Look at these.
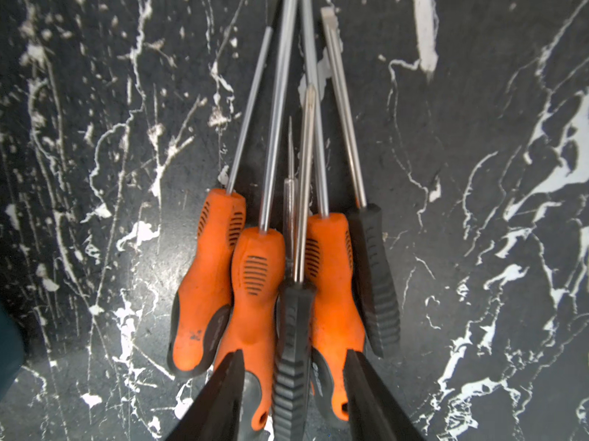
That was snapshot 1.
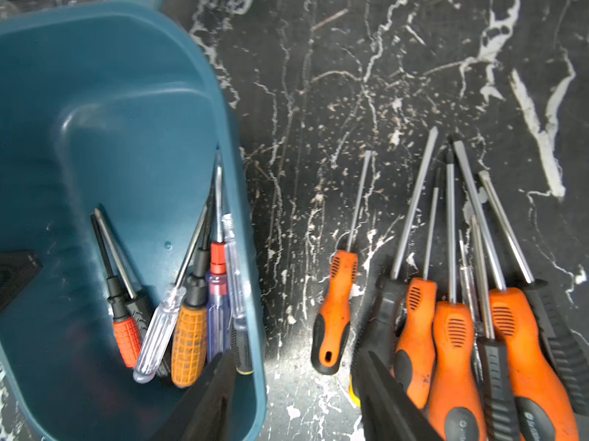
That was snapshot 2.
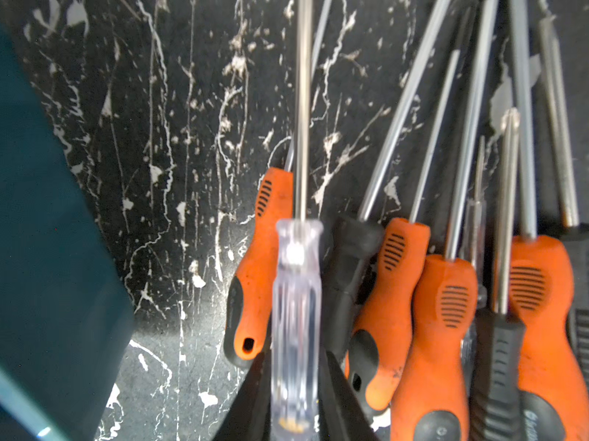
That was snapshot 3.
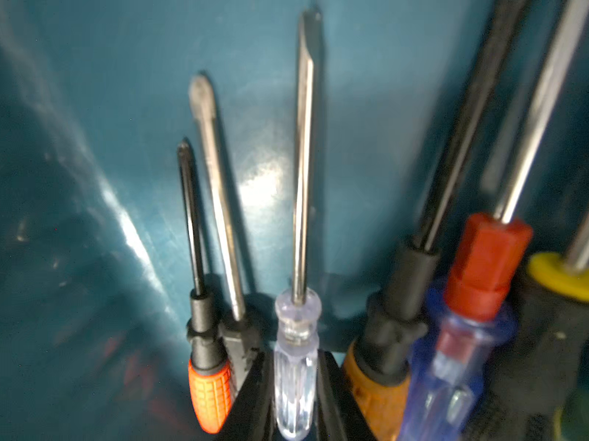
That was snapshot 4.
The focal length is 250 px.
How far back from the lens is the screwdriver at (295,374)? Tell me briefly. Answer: Maybe 9.1 cm.
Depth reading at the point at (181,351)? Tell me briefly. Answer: The point at (181,351) sits about 12.0 cm away.
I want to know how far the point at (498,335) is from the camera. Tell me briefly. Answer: Estimated at 6.9 cm.
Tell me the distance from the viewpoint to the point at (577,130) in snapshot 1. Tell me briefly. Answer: It's roughly 11.0 cm from the lens.
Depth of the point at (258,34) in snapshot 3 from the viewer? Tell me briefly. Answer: I'd estimate 9.7 cm.
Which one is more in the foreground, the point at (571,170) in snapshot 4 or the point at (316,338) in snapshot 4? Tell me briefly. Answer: I'd say the point at (571,170) in snapshot 4.
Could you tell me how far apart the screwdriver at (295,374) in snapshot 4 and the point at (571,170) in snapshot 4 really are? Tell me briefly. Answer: It comes to 10.1 cm.
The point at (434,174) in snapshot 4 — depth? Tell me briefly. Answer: Estimated at 7.3 cm.
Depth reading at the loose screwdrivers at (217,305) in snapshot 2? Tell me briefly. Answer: It's 18.4 cm away.
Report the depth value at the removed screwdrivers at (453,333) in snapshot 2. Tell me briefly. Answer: It's about 15.3 cm away.
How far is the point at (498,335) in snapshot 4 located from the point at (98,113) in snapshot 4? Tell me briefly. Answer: The distance is about 13.0 cm.
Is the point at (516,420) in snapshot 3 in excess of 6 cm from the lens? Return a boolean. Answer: True
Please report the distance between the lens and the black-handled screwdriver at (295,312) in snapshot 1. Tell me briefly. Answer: The depth is 10.1 cm.
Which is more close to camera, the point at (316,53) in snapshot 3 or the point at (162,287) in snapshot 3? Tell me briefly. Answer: The point at (316,53) in snapshot 3 is closer.
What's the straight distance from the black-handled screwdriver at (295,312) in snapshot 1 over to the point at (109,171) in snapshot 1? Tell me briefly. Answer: Somewhere around 9.8 cm.
